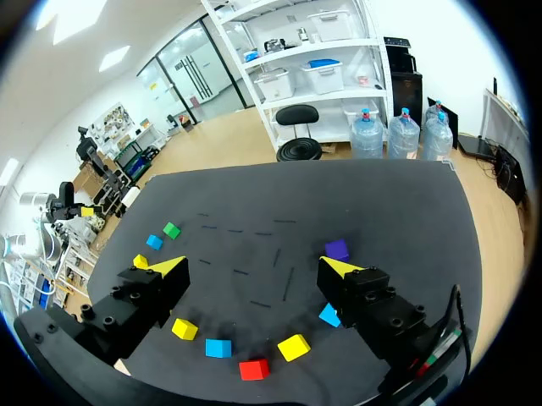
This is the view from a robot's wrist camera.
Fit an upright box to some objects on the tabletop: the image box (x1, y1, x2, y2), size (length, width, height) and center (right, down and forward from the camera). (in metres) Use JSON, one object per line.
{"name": "yellow cube", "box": [172, 319, 198, 341], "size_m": [0.038, 0.034, 0.029], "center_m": [-0.142, 0.226, 0.230]}

